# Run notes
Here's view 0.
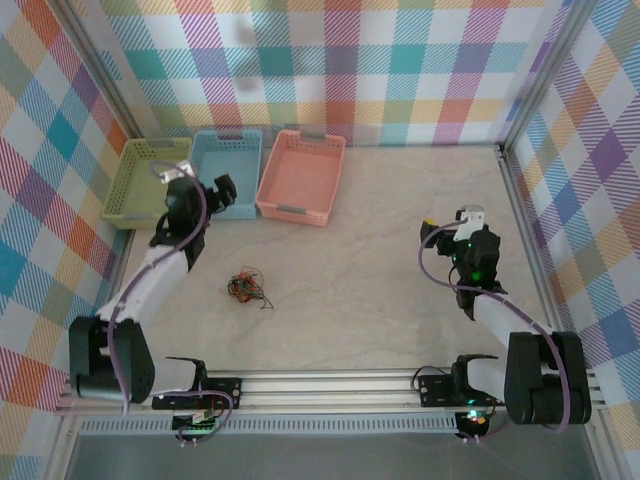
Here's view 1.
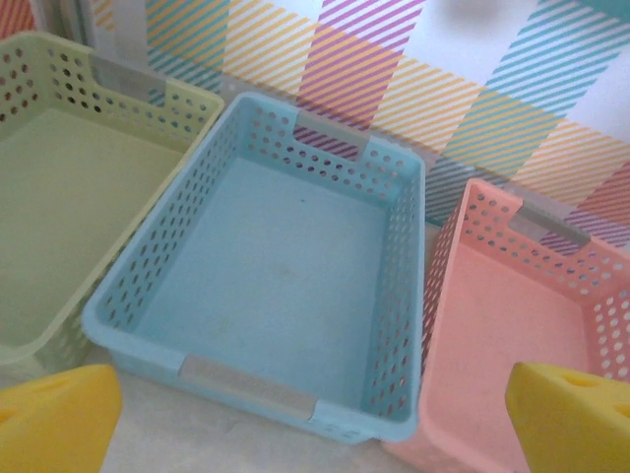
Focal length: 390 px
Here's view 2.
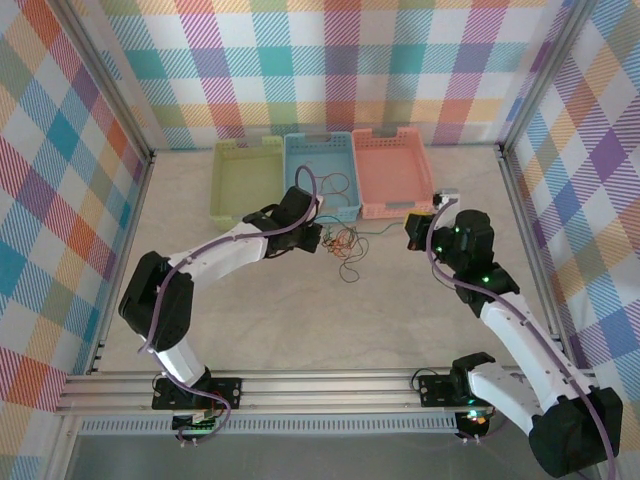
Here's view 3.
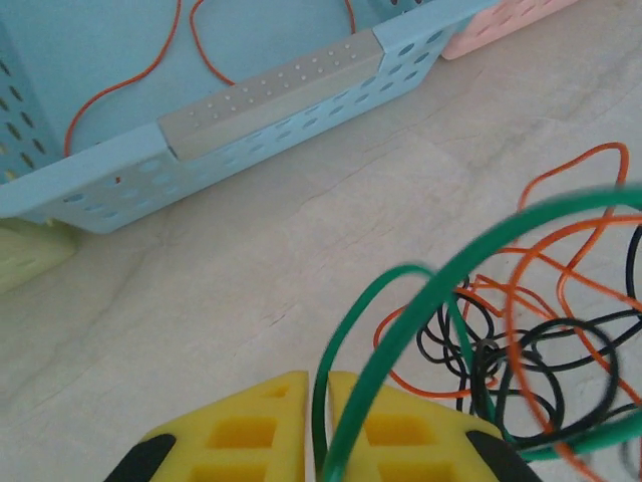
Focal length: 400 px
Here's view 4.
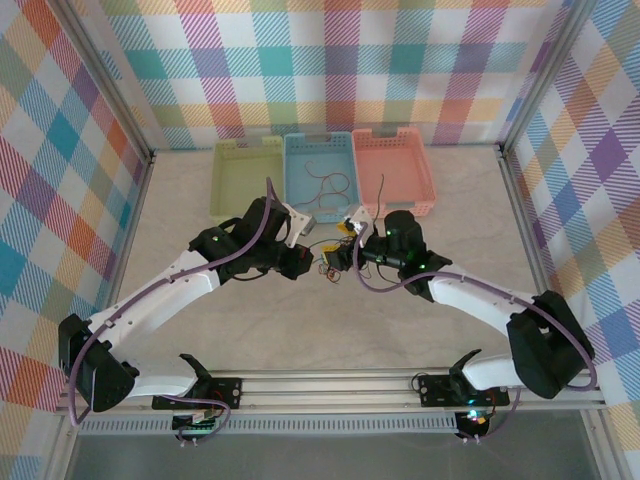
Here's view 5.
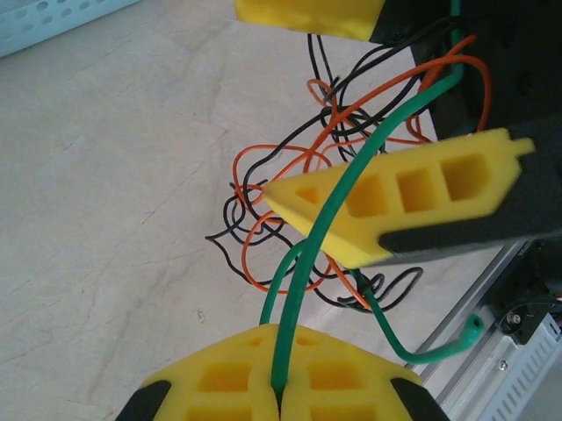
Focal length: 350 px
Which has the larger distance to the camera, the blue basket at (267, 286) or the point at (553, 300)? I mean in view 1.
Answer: The point at (553, 300) is more distant.
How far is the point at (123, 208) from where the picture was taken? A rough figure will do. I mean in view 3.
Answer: Roughly 17 centimeters.
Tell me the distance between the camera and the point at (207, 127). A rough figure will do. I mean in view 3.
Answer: Around 12 centimeters.
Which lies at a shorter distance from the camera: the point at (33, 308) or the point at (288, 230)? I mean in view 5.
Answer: The point at (33, 308) is closer.
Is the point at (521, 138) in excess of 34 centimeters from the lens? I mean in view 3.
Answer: no
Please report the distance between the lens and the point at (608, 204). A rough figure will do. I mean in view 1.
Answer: It's about 44 centimeters away.
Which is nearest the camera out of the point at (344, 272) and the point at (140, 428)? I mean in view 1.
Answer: the point at (140, 428)
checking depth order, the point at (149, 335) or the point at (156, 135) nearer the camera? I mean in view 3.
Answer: The point at (156, 135) sits closer.
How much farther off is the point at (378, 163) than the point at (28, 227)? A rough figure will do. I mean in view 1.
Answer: Roughly 9 centimeters.
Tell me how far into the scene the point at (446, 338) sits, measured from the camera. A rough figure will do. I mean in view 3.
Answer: Its depth is about 20 centimeters.
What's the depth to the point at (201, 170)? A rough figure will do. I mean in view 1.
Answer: Somewhere near 34 centimeters.
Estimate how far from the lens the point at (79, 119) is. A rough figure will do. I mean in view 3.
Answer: The point at (79, 119) sits about 21 centimeters away.
